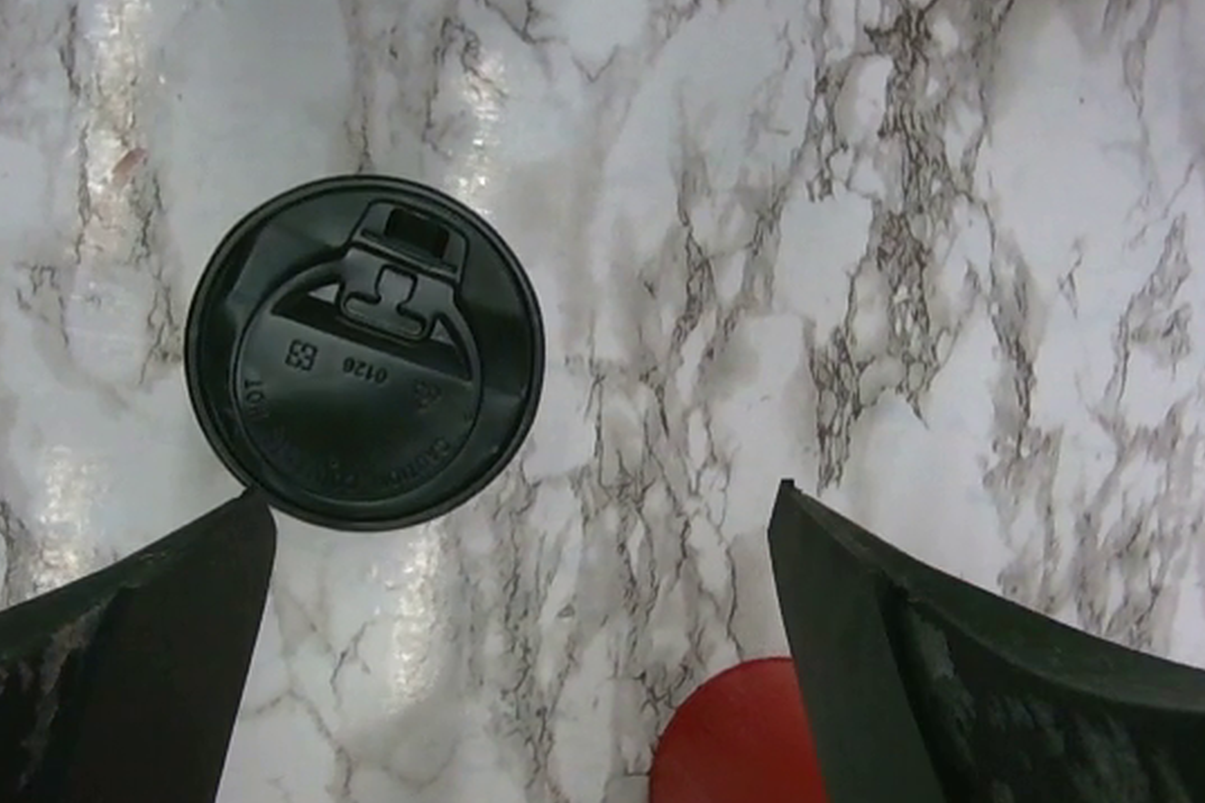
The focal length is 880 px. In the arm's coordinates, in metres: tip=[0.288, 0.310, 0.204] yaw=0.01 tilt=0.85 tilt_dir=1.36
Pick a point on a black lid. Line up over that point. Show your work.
Black lid: at (364, 353)
Spot straight below the gripper: (457, 471)
Offset right in the picture ~ -0.022 m
Offset up in the picture ~ 0.030 m
Picture right, in the arm's axes = (cos(yaw), sin(yaw)) = (cos(0.01), sin(0.01)) = (1.000, 0.010)
Picture up, in the arm's axes = (-sin(yaw), cos(yaw)) = (-0.010, 1.000)
Move = offset right * picture right + offset up * picture up = -0.022 * (1.000, 0.010) + 0.030 * (-0.010, 1.000) = (-0.022, 0.030) m
New position = tip + move = (0.288, 0.310) + (-0.022, 0.030) = (0.266, 0.340) m
Length of the move = sqrt((-0.022)**2 + 0.030**2) = 0.037 m
Lined up before moving (within 0.02 m)? 0.037 >= 0.02, so no
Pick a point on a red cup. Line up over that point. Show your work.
Red cup: at (739, 792)
Spot straight below the gripper: (457, 471)
Offset right in the picture ~ 0.105 m
Offset up in the picture ~ -0.124 m
Picture right, in the arm's axes = (cos(yaw), sin(yaw)) = (cos(0.01), sin(0.01)) = (1.000, 0.010)
Picture up, in the arm's axes = (-sin(yaw), cos(yaw)) = (-0.010, 1.000)
Move = offset right * picture right + offset up * picture up = 0.105 * (1.000, 0.010) + (-0.124) * (-0.010, 1.000) = (0.106, -0.123) m
New position = tip + move = (0.288, 0.310) + (0.106, -0.123) = (0.394, 0.187) m
Length of the move = sqrt(0.106**2 + (-0.123)**2) = 0.162 m
Lined up before moving (within 0.02 m)? 0.162 >= 0.02, so no
